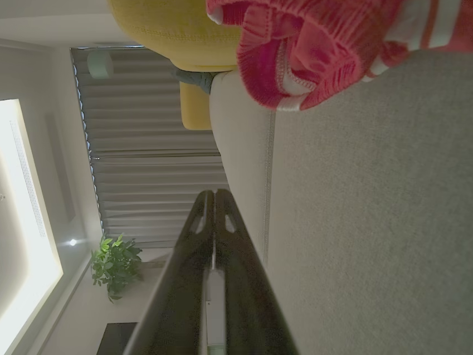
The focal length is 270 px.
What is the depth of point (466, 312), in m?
0.121
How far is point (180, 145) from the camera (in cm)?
398.6
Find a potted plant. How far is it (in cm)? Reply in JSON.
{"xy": [116, 261], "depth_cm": 360.5}
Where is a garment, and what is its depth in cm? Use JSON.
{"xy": [316, 4], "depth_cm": 11.6}
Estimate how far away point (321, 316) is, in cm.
25.7
